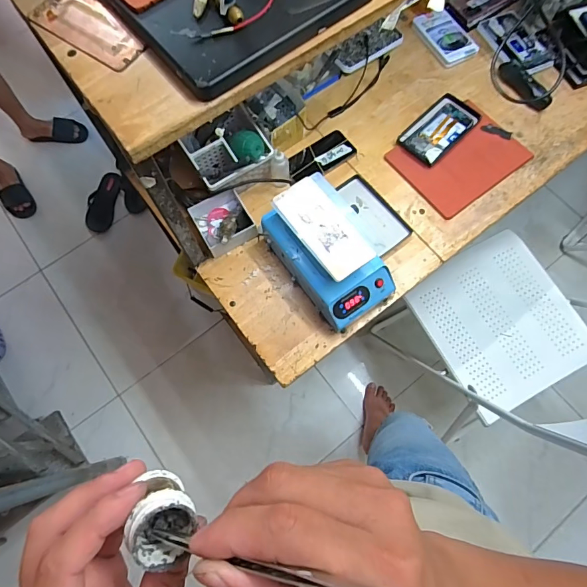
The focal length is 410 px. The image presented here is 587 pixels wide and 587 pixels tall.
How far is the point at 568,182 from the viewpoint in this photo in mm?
1442

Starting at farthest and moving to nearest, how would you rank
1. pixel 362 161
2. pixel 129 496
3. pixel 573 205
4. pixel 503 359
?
1. pixel 573 205
2. pixel 503 359
3. pixel 362 161
4. pixel 129 496

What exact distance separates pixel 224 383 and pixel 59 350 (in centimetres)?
58.7

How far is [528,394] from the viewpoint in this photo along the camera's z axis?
977mm

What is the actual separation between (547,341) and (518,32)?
711 millimetres

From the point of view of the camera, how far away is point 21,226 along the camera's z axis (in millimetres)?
1560

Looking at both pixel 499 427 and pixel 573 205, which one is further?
pixel 573 205

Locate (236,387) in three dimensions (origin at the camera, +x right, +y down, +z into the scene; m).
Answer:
(-0.193, 0.319, 1.397)

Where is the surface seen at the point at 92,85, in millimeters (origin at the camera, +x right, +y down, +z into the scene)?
(-221, -229, 451)

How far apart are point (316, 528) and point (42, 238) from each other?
1714 mm

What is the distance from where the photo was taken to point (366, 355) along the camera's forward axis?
1401 mm

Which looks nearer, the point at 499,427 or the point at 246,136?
the point at 246,136

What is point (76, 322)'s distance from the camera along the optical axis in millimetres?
1454

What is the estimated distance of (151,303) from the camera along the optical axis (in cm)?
145.7

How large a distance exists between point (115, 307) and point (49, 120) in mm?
789

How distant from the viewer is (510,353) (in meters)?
1.010

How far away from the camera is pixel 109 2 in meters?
0.472

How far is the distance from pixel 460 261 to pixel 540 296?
0.684 ft

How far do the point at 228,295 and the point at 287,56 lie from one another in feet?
1.445

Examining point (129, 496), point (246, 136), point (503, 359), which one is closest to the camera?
point (129, 496)

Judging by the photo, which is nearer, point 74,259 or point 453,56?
point 453,56

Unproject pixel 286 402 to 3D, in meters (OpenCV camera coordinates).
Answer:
(-0.023, 0.365, 1.374)

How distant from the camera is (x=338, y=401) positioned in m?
1.370
